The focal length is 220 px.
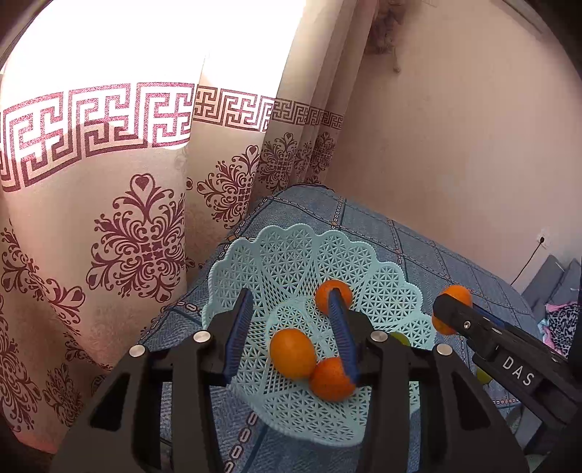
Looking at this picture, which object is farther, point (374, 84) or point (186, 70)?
point (374, 84)

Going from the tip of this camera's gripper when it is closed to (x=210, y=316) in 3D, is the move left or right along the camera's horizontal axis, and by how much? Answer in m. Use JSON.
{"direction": "left", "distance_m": 0.051}

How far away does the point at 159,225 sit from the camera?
0.170 metres

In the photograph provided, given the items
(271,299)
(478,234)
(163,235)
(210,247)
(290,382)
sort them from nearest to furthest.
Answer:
(290,382) < (163,235) < (271,299) < (210,247) < (478,234)

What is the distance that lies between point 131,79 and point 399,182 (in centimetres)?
111.8

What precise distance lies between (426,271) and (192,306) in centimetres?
36.9

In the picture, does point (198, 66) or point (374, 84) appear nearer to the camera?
point (198, 66)

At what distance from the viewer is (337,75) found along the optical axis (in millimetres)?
528

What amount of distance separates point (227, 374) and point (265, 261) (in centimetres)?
16.1

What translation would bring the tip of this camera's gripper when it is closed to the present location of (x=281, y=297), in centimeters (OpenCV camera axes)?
(-0.7, 2.6, 9.6)

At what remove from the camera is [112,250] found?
0.145m

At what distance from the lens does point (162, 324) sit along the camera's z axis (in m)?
0.165

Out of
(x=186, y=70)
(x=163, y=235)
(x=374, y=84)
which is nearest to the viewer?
(x=186, y=70)

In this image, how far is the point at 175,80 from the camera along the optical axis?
0.367 feet

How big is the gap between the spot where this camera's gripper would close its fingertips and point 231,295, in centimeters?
6.7

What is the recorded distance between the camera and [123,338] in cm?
17.5

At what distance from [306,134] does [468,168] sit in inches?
35.62

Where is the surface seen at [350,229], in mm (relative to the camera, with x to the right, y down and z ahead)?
(108, -16, 381)

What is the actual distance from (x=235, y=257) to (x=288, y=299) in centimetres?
7.6

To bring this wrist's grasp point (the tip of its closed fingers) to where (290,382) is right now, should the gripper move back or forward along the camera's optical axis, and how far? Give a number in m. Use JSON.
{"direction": "forward", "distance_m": 0.024}

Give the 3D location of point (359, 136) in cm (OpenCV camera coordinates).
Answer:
(33.7, -48.2, 94.6)

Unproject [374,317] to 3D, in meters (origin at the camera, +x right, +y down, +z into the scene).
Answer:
(0.095, 0.088, 0.226)

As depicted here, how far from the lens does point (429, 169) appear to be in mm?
897

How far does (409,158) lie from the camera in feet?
2.986

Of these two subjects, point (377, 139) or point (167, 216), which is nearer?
point (167, 216)

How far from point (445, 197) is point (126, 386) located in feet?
4.088

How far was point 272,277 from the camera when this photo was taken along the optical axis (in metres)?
0.226
